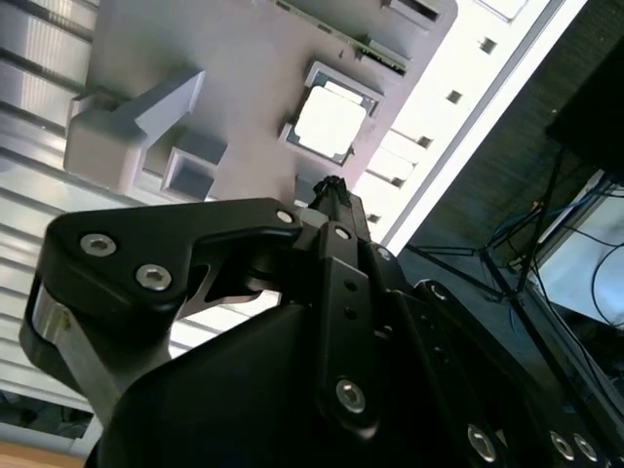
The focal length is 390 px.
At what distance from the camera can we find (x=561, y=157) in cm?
115.4

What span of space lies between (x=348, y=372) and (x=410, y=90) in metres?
0.257

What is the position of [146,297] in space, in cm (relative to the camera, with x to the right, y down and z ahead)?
(-3.0, 1.2, 7.1)

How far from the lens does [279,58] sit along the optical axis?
0.891 feet

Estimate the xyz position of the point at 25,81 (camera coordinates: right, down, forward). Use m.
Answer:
(-0.212, -0.111, 0.284)

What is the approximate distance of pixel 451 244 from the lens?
1.338m

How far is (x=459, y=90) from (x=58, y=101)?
0.305 m

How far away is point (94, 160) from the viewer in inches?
6.44

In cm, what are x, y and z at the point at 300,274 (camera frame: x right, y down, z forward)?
(-0.3, 1.3, 11.2)

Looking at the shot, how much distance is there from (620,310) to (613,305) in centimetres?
4.5

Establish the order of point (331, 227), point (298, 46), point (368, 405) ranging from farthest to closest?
point (298, 46) → point (331, 227) → point (368, 405)

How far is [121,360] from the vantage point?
0.070m

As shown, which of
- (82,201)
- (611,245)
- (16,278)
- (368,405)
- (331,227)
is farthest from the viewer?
(611,245)

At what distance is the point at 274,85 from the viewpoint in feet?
0.921

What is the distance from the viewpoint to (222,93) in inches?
11.16

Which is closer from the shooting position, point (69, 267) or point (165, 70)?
point (69, 267)

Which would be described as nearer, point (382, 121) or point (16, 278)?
point (382, 121)

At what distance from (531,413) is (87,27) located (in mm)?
329

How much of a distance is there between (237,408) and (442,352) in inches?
1.90

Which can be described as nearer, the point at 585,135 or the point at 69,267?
the point at 69,267

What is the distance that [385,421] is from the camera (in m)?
0.071

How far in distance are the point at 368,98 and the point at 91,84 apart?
0.666ft

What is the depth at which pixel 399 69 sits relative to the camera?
25.6 centimetres
